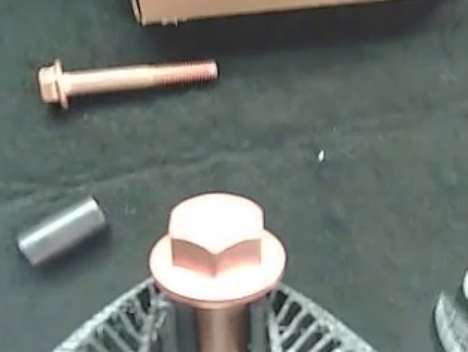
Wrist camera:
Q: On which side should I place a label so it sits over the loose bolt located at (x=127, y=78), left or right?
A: Left.
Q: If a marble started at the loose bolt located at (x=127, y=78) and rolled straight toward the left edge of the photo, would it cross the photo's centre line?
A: No.
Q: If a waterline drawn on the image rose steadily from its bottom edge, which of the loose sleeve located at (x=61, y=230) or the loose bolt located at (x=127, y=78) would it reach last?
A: The loose bolt.
